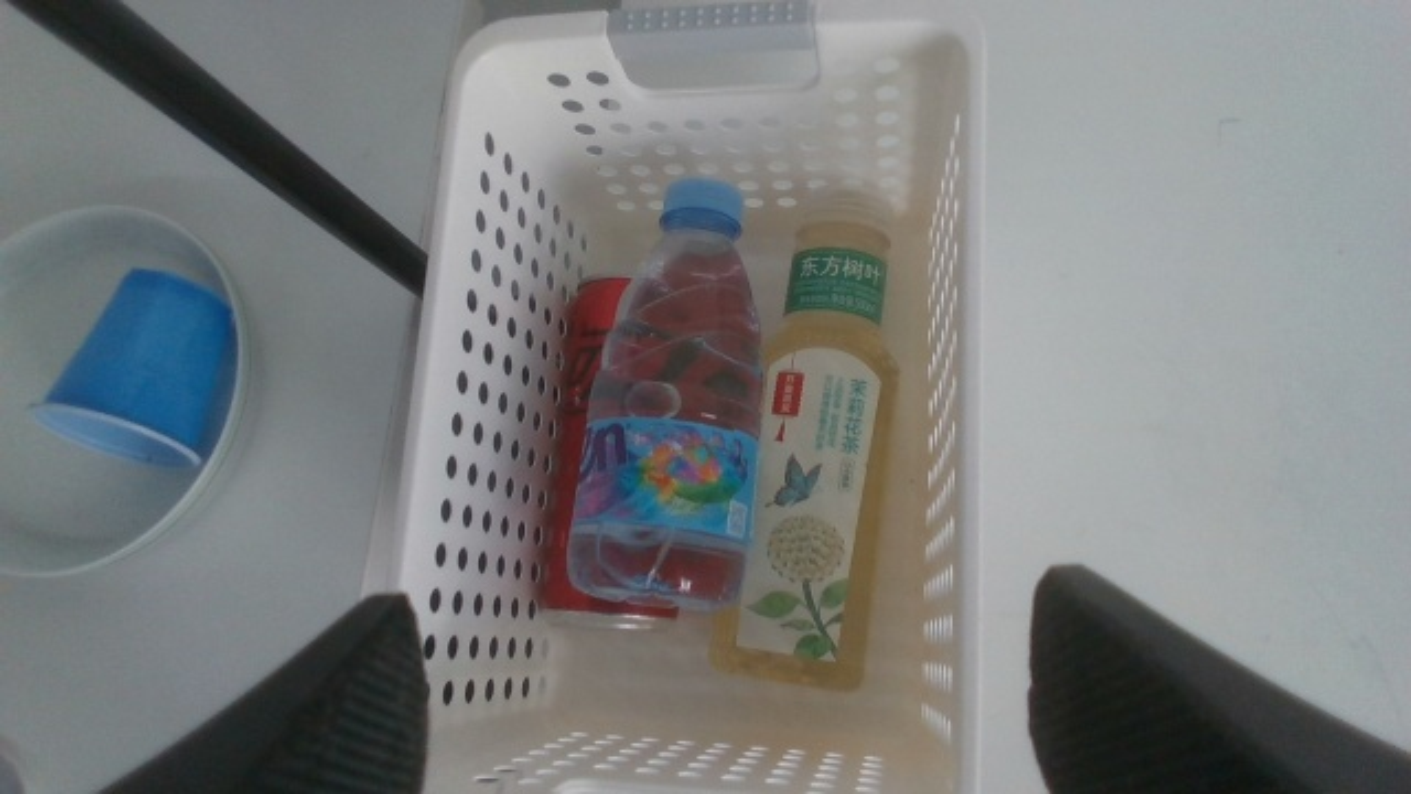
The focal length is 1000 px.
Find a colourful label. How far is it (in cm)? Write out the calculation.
Location: (669, 470)
Edges: (579, 465), (754, 486)
Size in the image = √((754 − 579)² + (486 − 465)²) = 176 px
Real size ≈ 6.2 cm
Depth = focal length × real size / size in the image = 1000 × 6.2 / 176 = 35.2 cm
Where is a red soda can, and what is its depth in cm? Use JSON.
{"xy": [589, 323], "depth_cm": 43.2}
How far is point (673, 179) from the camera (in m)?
0.423
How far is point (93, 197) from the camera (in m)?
0.552
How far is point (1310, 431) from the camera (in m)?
0.398
